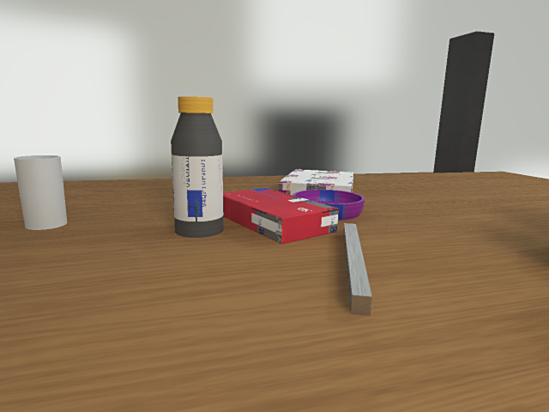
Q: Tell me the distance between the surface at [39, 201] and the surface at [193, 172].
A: Roughly 5.8 inches
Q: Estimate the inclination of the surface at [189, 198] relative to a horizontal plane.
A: Roughly 90 degrees
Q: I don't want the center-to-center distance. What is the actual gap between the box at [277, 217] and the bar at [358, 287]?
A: Roughly 0.4 inches
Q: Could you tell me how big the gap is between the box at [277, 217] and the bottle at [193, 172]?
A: Roughly 0.7 inches
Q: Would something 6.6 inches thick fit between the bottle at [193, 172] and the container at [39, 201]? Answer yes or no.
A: No
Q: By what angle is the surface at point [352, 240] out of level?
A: Roughly 0 degrees
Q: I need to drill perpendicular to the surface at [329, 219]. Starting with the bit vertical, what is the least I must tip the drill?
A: Roughly 90 degrees
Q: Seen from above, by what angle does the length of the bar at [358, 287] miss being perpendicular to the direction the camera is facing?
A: Roughly 81 degrees
